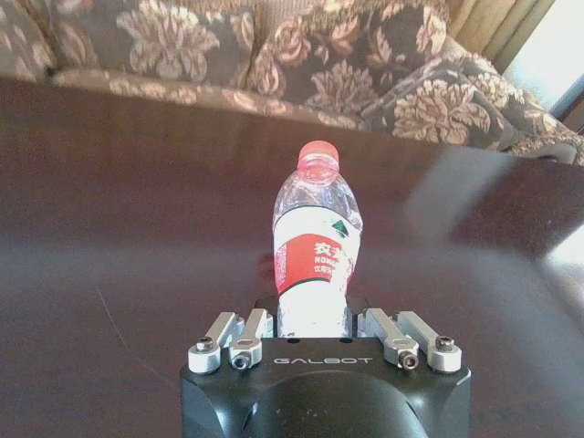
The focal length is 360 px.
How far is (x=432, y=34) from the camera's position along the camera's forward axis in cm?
135.9

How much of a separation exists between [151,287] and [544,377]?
33.4cm

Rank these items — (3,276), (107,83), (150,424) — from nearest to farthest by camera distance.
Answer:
(150,424), (3,276), (107,83)

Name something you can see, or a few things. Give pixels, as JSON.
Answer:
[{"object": "bottle", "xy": [315, 251]}]

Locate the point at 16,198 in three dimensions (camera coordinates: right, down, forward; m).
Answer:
(-0.212, -0.019, 0.273)

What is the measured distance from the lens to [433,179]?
0.478 m

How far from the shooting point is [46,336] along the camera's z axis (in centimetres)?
21.7

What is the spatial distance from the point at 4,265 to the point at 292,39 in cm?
124.8

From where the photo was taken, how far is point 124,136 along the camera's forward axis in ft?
1.159

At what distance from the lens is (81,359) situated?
21.4 cm

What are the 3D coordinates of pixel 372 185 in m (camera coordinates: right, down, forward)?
(0.094, -0.045, 0.425)

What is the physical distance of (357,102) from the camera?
1437 millimetres

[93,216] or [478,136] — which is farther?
[478,136]

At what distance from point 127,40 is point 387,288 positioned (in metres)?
1.178

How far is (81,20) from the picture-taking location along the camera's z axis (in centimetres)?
104.5

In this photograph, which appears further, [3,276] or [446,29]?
[446,29]

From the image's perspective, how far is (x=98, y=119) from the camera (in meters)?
0.357

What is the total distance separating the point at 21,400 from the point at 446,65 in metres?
1.357
